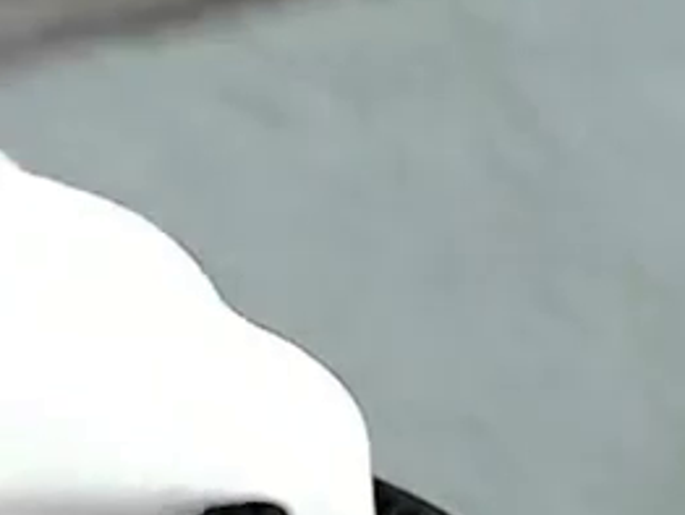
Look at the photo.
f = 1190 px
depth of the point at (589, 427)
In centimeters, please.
42.3
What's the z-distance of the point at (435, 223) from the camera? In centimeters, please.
46.2
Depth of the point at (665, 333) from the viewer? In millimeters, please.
444
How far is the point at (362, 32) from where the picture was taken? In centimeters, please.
50.8
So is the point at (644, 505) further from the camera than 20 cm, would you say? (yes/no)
yes
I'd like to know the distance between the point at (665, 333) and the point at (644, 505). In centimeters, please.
7.0
